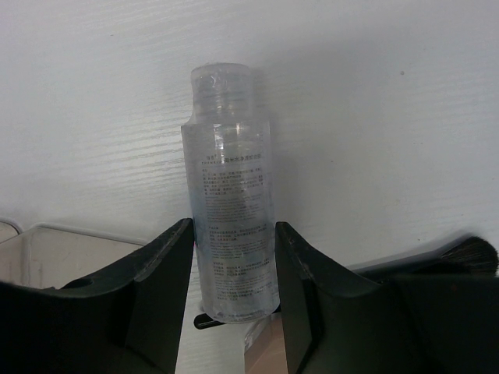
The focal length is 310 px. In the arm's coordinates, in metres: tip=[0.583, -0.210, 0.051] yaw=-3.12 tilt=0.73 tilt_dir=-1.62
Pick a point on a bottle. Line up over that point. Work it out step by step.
Bottle: at (226, 139)
Going straight down, the gripper lands at: (235, 226)
Offset right in the picture: about -0.004 m
Offset up in the picture: about 0.041 m
Picture right, in the arm's axes = (cos(yaw), sin(yaw)) = (cos(-3.12), sin(-3.12)) = (-1.000, -0.022)
Picture up, in the arm's axes = (-sin(yaw), cos(yaw)) = (0.022, -1.000)
Move = offset right * picture right + offset up * picture up = -0.004 * (-1.000, -0.022) + 0.041 * (0.022, -1.000) = (0.005, -0.041) m
Goal = tip + move = (0.583, -0.210) + (0.005, -0.041) = (0.588, -0.251) m
Length of the move = sqrt(0.005^2 + (-0.041)^2) = 0.041 m
Already lined up (within 0.02 m)? 0.041 >= 0.02, so no
